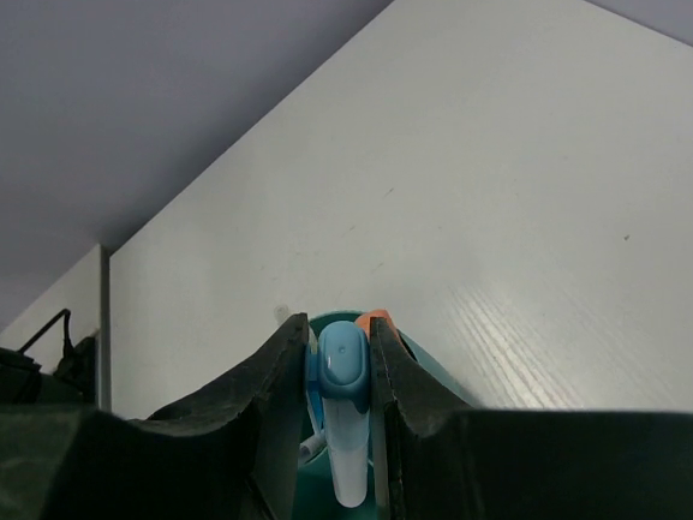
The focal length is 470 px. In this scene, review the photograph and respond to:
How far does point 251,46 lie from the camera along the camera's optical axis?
68.0 centimetres

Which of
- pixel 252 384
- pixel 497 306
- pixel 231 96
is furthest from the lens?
pixel 231 96

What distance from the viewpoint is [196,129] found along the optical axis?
28.79 inches

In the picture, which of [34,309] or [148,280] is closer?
[148,280]

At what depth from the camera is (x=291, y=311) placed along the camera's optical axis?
485 mm

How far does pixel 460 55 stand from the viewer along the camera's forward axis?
0.524 metres

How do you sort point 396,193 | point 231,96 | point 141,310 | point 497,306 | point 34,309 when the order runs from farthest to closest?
1. point 34,309
2. point 231,96
3. point 141,310
4. point 396,193
5. point 497,306

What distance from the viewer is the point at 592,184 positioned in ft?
1.199

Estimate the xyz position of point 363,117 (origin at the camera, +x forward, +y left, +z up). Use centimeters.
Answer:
(57.2, -2.0, 17.3)

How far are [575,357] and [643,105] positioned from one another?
0.707 ft

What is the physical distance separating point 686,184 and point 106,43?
0.665m

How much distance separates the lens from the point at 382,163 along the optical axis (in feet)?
1.684

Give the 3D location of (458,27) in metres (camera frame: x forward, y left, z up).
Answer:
(0.550, -0.131, 0.273)

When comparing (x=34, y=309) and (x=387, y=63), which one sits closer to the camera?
(x=387, y=63)

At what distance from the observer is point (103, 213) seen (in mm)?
770

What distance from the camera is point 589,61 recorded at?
0.422 m

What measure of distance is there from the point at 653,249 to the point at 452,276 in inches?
5.83

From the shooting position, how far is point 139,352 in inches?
23.78

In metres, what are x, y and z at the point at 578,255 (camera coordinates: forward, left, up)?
(0.346, -0.172, 0.004)

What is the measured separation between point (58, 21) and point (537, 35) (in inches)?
22.16

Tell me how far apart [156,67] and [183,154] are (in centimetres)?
13.6

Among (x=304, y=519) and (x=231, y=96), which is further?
(x=231, y=96)

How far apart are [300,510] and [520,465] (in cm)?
31.3
